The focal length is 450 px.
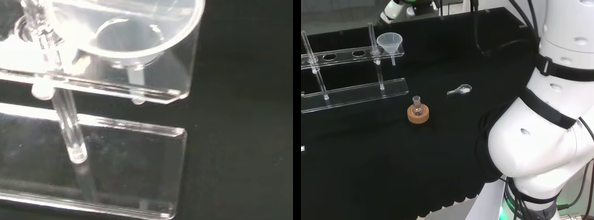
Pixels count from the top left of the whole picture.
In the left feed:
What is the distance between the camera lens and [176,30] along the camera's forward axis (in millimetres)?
265

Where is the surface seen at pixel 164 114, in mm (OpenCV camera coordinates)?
(19, 5, 480)

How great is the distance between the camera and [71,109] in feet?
1.240

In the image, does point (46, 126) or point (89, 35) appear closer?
point (89, 35)

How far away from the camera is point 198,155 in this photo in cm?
45.2

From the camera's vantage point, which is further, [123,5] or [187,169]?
[187,169]

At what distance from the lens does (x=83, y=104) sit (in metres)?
0.490

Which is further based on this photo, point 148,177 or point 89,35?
point 148,177

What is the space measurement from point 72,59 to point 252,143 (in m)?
0.239

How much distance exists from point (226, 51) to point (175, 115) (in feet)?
0.374

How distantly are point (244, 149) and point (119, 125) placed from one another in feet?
0.434

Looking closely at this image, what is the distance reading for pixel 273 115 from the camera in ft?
1.566

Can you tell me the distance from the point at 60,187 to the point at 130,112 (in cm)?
10.7

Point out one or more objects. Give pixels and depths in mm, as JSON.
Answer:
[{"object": "funnel", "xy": [127, 5], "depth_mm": 303}, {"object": "stand", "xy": [127, 147], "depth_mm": 456}]

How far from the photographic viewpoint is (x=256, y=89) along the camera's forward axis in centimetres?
49.8

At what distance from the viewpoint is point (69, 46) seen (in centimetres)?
29.6

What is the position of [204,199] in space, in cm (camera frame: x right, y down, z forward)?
(5.5, 8.5, 42.4)

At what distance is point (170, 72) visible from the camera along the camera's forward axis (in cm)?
28.1
